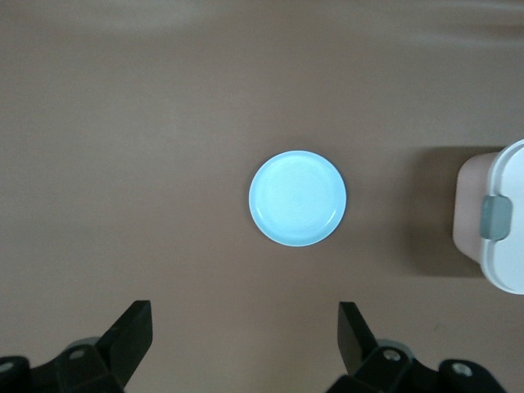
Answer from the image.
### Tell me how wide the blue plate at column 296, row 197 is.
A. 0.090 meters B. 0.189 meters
B

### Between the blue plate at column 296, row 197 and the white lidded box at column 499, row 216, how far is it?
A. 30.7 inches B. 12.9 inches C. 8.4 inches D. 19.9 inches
B

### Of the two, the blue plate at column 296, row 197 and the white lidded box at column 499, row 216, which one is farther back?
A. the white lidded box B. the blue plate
B

